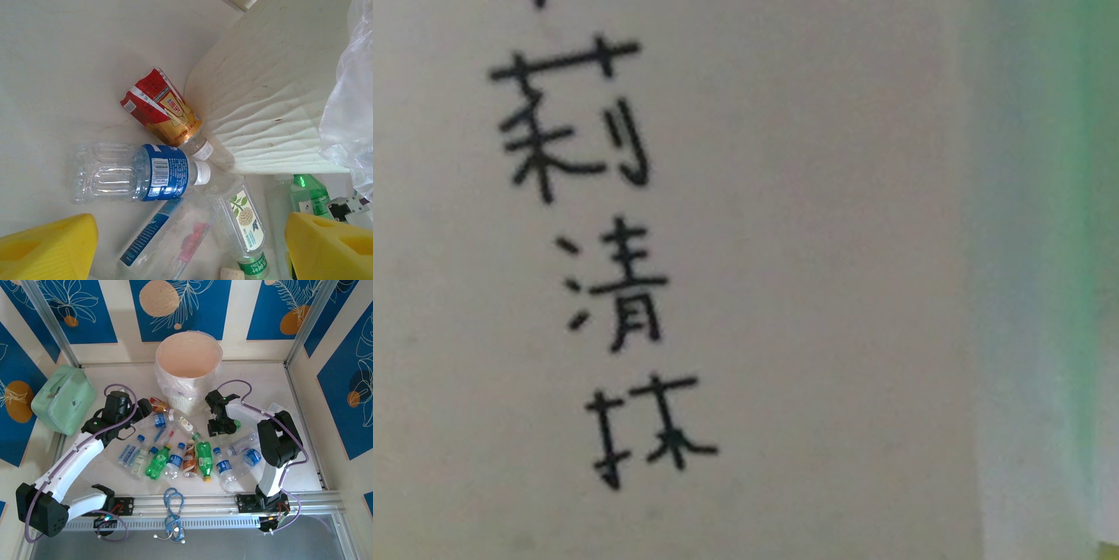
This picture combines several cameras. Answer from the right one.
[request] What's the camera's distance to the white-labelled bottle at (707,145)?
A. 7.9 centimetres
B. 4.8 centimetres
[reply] B. 4.8 centimetres
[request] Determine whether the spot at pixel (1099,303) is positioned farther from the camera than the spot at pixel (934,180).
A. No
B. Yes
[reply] B. Yes
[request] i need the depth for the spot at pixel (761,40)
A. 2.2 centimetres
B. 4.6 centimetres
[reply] B. 4.6 centimetres
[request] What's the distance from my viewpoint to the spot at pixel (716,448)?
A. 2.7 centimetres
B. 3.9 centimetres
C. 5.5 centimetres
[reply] C. 5.5 centimetres
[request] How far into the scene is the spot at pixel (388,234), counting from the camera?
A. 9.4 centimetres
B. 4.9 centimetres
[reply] B. 4.9 centimetres
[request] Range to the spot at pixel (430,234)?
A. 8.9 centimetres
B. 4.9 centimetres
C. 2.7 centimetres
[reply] B. 4.9 centimetres
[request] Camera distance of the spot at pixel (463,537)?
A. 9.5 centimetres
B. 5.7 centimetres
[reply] B. 5.7 centimetres
